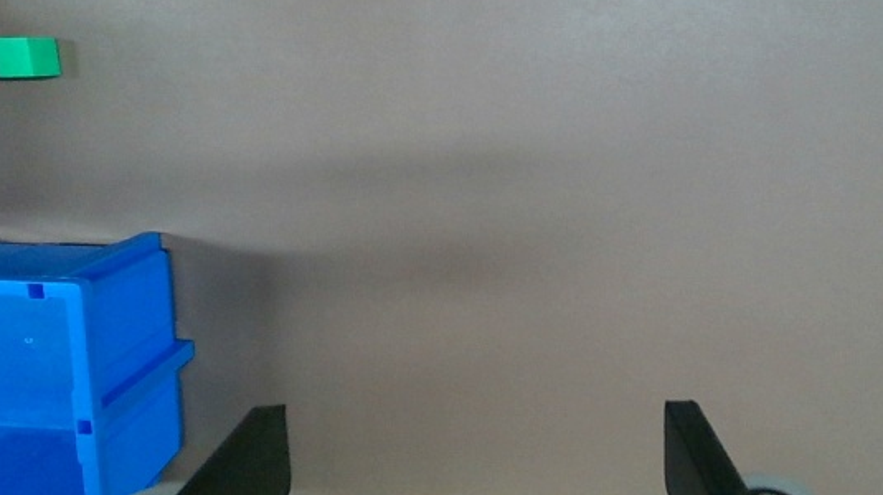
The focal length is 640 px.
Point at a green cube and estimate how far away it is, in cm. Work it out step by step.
Pixel: (22, 58)
Opposite edges: (24, 37), (24, 80)
Size in pixels = 80 - 37 = 43 px
True size ~ 3.8 cm
Distance from the camera = focal length * true size / size in pixels = 640 * 3.8 / 43 = 56.6 cm
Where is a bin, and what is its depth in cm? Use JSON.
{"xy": [88, 345], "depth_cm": 50.5}
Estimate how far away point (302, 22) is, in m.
0.593
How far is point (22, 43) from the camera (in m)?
0.568
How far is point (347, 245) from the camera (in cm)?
63.0
